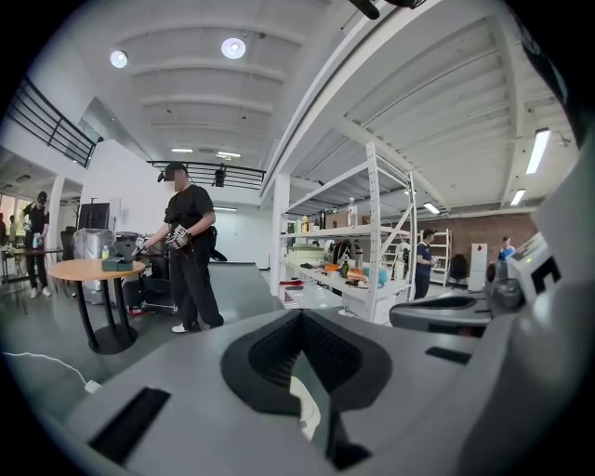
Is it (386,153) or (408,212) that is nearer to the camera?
(408,212)

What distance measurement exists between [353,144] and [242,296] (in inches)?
120.50

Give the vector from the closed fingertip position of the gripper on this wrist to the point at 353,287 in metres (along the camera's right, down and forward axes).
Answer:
(0.345, 0.264, 0.776)

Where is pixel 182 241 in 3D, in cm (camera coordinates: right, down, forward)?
(-92.4, 0.5, 91.0)

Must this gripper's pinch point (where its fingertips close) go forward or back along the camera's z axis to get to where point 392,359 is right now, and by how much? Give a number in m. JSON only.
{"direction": "back", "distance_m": 0.065}

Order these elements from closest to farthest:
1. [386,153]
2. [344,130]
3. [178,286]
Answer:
[178,286] < [344,130] < [386,153]

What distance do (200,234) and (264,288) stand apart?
1.948 meters

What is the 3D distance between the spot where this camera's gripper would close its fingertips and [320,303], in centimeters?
163.2

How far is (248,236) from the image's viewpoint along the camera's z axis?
16.645 ft

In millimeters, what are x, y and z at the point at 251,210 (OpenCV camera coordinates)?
(-1867, -1132, 5070)

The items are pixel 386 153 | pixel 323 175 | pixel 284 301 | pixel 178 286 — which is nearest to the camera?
pixel 178 286

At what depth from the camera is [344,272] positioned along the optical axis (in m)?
1.145

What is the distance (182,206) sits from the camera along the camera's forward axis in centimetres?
101.3

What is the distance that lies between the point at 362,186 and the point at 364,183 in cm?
6.5

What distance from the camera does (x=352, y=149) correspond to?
192.8cm

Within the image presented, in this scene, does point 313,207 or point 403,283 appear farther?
point 313,207

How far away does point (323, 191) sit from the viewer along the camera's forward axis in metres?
1.257

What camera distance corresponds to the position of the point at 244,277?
3387 mm

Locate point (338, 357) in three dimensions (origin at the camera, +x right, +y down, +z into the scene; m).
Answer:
(0.022, 0.067, 0.065)

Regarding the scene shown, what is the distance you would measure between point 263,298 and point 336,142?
2763 mm

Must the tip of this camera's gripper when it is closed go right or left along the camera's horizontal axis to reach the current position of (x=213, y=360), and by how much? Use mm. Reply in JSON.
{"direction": "left", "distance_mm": 50}

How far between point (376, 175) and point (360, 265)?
88.8 cm

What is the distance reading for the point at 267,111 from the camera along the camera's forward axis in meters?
3.563

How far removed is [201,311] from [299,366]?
101.1 cm

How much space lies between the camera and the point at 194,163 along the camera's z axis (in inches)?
137.32

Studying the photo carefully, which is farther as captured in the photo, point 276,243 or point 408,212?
point 276,243

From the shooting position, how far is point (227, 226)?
4735mm
